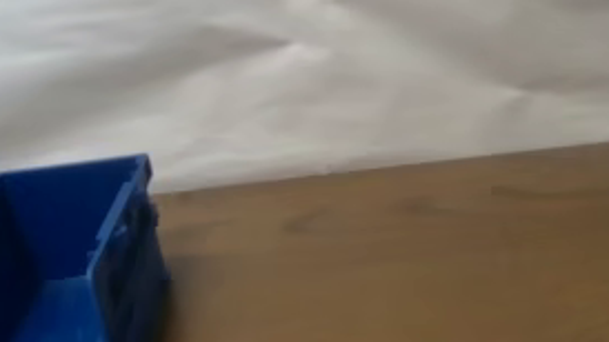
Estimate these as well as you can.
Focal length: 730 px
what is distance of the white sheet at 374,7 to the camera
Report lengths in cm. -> Approximately 56.9 cm.
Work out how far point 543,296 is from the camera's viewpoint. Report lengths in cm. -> Approximately 41.8 cm.
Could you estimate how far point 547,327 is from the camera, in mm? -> Approximately 390 mm.
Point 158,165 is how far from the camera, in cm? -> Approximately 62.2 cm.
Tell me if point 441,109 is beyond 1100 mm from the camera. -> Nope.
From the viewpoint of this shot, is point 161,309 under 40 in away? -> Yep.
